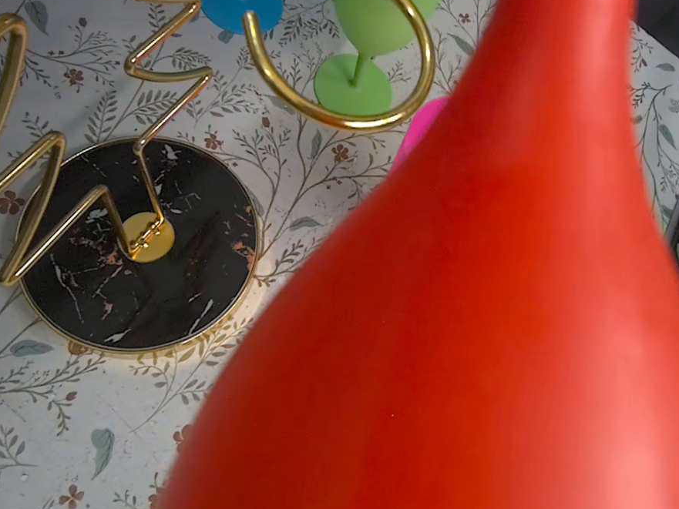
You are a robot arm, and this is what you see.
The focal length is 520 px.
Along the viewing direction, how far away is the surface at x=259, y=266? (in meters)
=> 0.427 meters
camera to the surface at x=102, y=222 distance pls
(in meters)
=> 0.399 meters
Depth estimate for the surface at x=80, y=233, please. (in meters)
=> 0.394 meters
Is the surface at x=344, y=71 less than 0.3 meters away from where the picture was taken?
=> nope
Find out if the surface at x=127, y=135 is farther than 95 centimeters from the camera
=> nope
